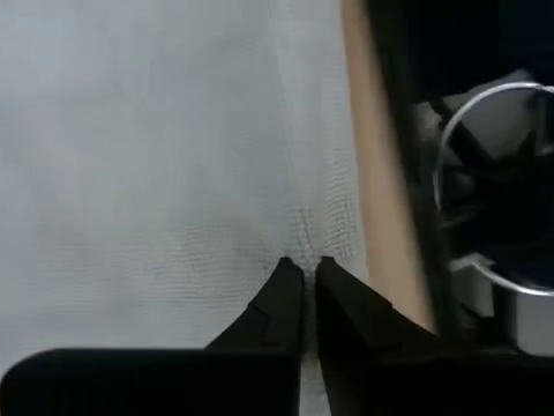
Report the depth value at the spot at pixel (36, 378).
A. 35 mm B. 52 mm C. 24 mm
A
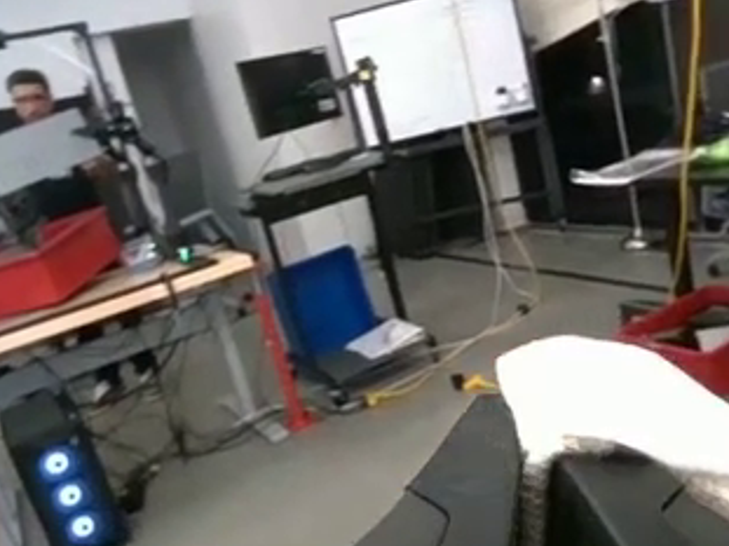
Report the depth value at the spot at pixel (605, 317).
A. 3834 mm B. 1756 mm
A
